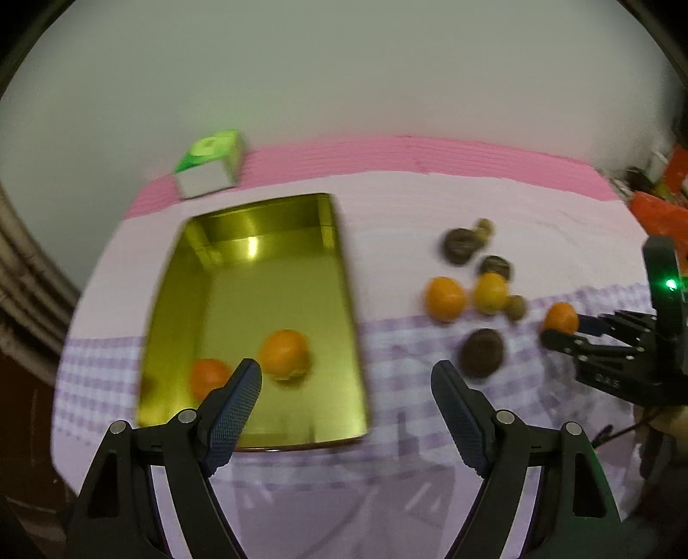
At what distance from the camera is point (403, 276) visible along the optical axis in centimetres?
26.0

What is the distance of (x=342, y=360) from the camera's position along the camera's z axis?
0.694ft

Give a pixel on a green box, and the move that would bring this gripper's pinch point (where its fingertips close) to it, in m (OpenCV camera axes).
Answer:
(211, 164), offset (-0.202, -0.228, 0.200)

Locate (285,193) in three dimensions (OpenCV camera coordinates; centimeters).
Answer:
(-8.5, -13.9, 35.2)

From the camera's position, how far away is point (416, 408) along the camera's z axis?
18.6cm

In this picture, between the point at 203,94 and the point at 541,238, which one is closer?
the point at 541,238

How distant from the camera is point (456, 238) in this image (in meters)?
0.26

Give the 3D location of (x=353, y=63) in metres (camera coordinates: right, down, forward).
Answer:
(0.014, -0.393, 0.330)

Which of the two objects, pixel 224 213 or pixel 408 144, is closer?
pixel 224 213

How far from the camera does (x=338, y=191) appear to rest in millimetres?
346

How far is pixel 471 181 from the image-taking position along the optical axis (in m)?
0.36

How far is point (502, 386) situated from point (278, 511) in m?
0.21

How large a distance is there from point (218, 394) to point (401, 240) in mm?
252

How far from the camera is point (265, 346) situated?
189 millimetres

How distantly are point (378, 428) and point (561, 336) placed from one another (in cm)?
17.6

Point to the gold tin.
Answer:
(340,275)

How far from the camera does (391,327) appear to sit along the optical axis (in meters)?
0.23

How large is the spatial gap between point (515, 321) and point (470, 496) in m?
0.17

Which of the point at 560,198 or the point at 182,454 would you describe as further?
the point at 560,198
